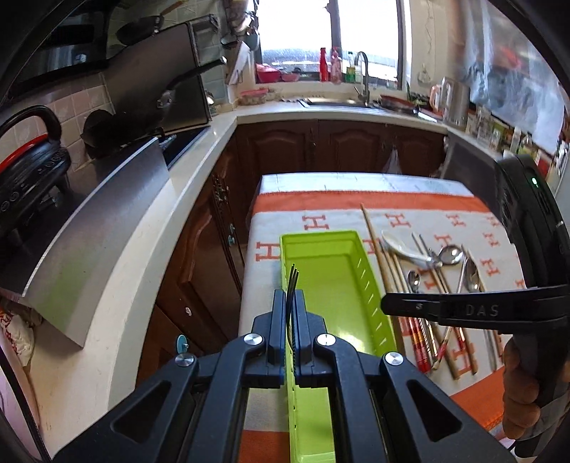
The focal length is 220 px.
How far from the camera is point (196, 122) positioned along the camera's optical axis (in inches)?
28.94

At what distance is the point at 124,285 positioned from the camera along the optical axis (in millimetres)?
198

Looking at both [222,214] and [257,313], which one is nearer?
[257,313]

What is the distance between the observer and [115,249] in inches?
8.80

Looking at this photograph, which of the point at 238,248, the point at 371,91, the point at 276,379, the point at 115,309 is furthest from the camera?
the point at 371,91

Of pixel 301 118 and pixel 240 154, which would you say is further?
pixel 240 154

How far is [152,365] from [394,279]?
37.1 cm

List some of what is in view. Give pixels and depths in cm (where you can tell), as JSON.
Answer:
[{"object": "white counter", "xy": [150, 242], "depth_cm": 24.8}, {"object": "sink", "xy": [332, 103]}, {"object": "steel fork", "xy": [292, 285]}, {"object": "lime-green tray", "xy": [338, 278], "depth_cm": 31.5}]

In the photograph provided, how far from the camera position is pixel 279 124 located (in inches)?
33.39

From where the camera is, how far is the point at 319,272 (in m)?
0.32

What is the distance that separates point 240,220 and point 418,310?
2.633 ft

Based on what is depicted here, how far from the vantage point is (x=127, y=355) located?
0.503 ft

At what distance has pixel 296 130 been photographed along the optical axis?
870mm

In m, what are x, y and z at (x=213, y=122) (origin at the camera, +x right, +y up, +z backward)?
(-0.278, 0.474, -0.752)

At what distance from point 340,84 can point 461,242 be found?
1303mm

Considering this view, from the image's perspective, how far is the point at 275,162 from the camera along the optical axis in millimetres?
969

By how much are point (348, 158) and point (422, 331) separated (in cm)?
90.5

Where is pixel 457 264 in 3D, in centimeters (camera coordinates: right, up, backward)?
(32.6, -4.3, -31.3)
